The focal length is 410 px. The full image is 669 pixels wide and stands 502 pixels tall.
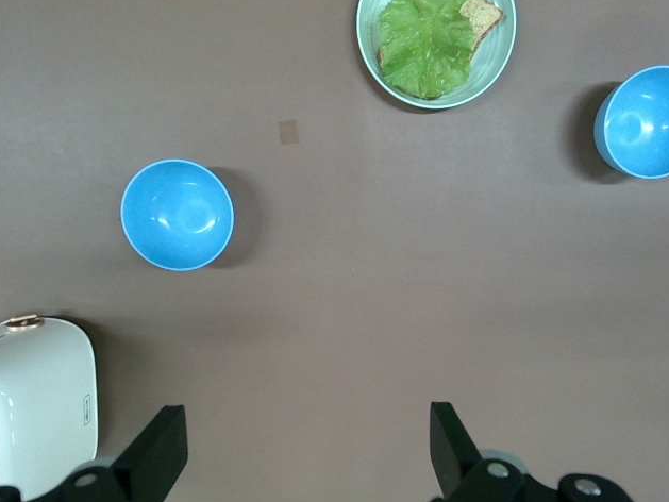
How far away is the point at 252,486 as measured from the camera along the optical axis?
0.609 meters

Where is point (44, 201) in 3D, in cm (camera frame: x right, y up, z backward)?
(-38.2, 6.5, -54.0)

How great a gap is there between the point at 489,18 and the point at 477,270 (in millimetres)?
321

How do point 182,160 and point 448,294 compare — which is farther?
point 448,294

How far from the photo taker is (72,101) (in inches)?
20.60

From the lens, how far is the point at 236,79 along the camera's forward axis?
527 mm

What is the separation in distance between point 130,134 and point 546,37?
554 millimetres

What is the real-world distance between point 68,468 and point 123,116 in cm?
44.9

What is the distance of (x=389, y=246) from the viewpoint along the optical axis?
0.565m

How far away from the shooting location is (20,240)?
545 millimetres

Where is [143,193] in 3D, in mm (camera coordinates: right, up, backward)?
(-236, 71, -508)

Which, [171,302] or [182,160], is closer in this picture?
[182,160]

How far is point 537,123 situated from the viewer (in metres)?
0.549

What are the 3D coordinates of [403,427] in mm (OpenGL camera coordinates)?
(102, -260, -604)

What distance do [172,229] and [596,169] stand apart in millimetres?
576

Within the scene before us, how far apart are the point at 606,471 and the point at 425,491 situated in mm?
283

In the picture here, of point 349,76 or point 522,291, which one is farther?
point 522,291

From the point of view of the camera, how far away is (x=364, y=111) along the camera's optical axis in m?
0.538

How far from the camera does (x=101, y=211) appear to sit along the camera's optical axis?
545mm

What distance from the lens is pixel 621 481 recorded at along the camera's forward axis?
0.630 m

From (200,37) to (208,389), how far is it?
471mm
